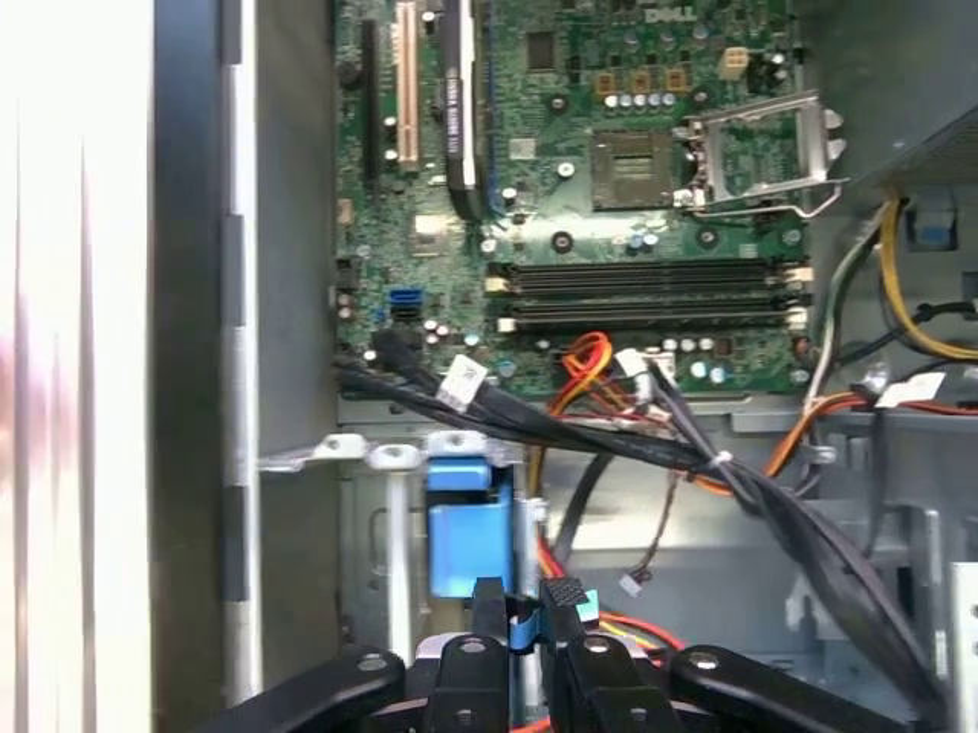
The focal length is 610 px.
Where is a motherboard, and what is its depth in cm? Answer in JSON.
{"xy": [566, 168], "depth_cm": 31.7}
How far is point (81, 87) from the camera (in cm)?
35.3
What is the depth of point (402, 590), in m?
0.18
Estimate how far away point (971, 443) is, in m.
0.20
